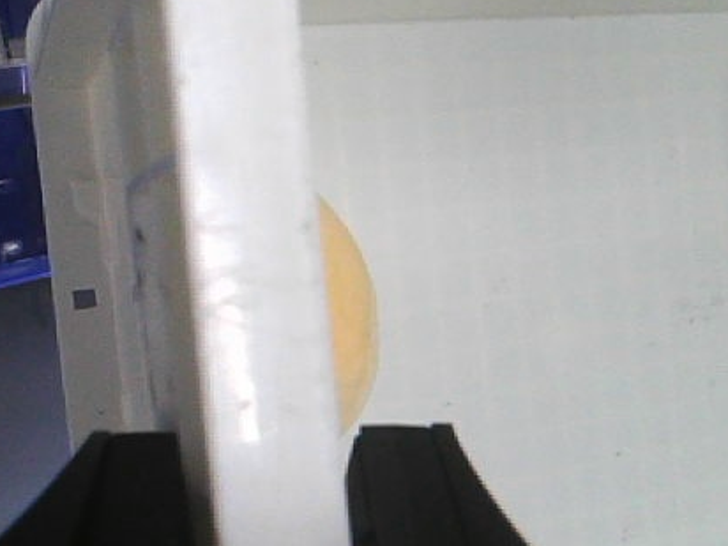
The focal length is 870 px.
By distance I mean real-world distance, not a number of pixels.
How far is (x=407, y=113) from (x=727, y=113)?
15.8 centimetres

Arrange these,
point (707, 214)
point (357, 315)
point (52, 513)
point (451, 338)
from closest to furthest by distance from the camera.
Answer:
point (52, 513) < point (357, 315) < point (451, 338) < point (707, 214)

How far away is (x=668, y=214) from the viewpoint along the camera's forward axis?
0.401m

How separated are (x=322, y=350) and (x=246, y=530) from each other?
0.019 m

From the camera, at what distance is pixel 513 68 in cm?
36.6

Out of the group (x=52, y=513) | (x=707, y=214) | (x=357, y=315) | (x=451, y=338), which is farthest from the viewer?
(x=707, y=214)

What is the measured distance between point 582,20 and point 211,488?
13.16 inches

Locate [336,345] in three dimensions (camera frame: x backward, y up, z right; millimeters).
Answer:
(-280, -23, -9)

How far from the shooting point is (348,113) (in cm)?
33.5

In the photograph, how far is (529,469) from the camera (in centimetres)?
36.4

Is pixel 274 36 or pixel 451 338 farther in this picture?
pixel 451 338

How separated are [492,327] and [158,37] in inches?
11.29

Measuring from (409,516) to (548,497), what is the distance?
29.6 cm

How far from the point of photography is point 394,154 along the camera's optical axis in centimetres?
34.5

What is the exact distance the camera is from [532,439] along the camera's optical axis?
14.46 inches

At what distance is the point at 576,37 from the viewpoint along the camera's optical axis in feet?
1.233

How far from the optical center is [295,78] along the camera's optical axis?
3.64 inches

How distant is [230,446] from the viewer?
0.278 feet

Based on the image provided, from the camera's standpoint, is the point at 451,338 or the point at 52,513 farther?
the point at 451,338

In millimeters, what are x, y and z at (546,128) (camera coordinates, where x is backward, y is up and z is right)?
(-376, 61, 76)

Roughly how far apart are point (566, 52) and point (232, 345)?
0.320 m

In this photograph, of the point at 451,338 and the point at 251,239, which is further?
the point at 451,338

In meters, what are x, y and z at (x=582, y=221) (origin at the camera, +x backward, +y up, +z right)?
(-0.383, 0.022, 0.092)
